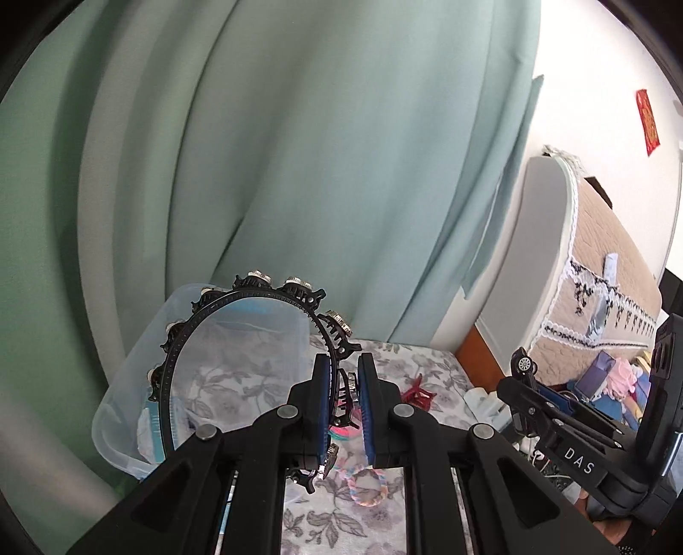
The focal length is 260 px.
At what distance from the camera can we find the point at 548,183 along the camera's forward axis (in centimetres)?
38.2

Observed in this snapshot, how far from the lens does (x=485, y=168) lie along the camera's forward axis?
38.7 cm

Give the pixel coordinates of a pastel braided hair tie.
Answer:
(369, 487)

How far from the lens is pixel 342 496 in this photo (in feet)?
0.926

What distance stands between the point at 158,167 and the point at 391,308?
489mm

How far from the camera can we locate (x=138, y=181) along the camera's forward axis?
0.220 metres

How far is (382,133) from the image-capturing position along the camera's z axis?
13.89 inches

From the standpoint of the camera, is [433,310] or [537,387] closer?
[537,387]

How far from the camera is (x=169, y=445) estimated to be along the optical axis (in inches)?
4.10

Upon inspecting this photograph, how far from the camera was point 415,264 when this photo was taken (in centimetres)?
47.8

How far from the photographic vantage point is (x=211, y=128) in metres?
0.280

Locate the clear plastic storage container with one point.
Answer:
[128,397]

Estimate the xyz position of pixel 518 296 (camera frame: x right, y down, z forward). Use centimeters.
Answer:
(38.3, 0.5, 46.3)

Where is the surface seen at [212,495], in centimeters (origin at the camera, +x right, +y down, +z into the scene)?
(-3.4, 5.4, 4.8)

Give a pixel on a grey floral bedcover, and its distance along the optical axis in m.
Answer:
(410, 363), 0.580 m

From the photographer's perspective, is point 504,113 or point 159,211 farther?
point 504,113

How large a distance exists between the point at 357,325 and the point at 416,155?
363mm

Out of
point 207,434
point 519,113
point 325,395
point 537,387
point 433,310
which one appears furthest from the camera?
point 433,310

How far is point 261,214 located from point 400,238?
0.238m

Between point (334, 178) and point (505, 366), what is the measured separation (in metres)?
0.503

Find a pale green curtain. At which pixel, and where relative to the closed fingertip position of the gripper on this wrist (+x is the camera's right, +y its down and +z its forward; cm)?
(299, 150), offset (-5.7, -24.0, 20.1)
